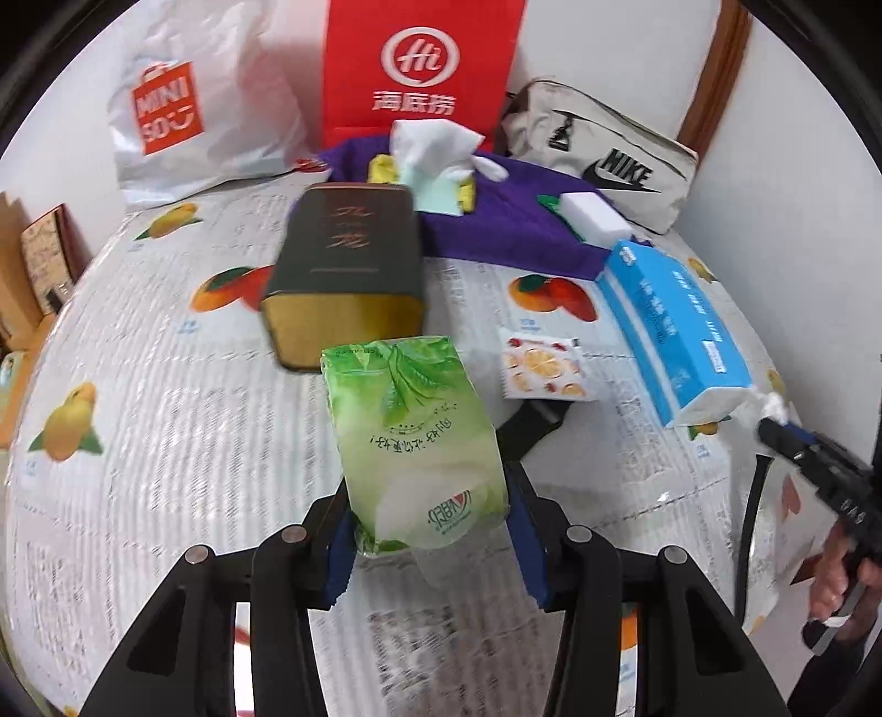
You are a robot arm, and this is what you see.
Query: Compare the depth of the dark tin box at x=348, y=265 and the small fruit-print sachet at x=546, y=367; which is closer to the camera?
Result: That's the dark tin box.
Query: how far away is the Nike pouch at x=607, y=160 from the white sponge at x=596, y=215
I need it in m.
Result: Straight line: 0.162 m.
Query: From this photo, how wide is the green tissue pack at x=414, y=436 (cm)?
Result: Probably around 5.0 cm.
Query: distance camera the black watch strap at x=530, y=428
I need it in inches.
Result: That's 7.4 in.
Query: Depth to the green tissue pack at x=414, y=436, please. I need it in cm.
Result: The green tissue pack at x=414, y=436 sits about 10.2 cm away.
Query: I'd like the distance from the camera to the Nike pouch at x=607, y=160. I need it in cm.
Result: About 35.9 cm.
